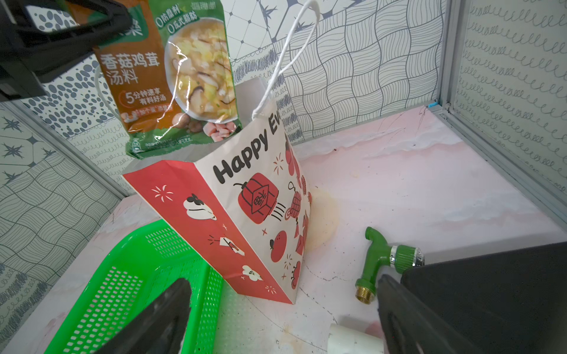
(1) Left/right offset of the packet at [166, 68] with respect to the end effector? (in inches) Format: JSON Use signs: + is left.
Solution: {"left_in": 4.4}
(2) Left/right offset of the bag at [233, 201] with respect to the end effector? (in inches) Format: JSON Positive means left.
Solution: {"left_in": 1.9}
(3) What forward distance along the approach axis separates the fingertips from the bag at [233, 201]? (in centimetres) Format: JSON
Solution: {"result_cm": 9.7}
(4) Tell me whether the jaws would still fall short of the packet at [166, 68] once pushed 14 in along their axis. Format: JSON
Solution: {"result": false}
